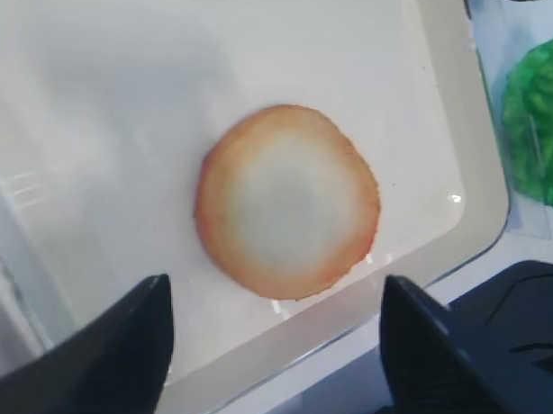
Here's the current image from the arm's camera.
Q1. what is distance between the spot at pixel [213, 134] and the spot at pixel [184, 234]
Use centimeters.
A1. Roughly 5.1cm in a straight line.

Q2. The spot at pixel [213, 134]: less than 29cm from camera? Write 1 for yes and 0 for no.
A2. 1

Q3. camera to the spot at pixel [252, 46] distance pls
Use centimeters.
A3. It's about 21.4cm away.

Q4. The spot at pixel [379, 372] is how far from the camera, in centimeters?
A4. The depth is 27.6cm.

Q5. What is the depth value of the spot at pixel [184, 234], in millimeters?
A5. Looks like 216mm.

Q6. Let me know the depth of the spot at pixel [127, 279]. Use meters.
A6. The spot at pixel [127, 279] sits about 0.209m away.

